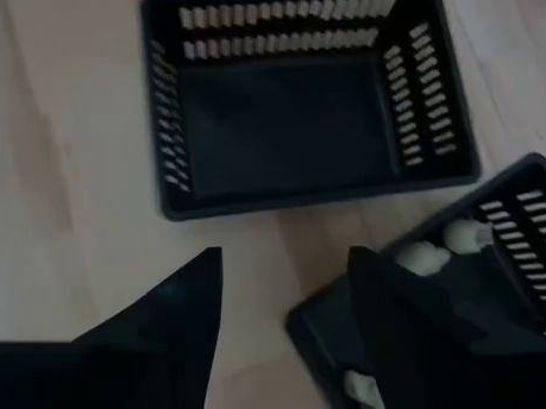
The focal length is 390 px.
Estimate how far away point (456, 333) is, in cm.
6.1
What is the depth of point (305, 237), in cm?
22.9
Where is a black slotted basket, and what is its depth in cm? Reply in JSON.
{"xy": [309, 107], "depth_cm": 24.0}
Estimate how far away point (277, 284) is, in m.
0.22
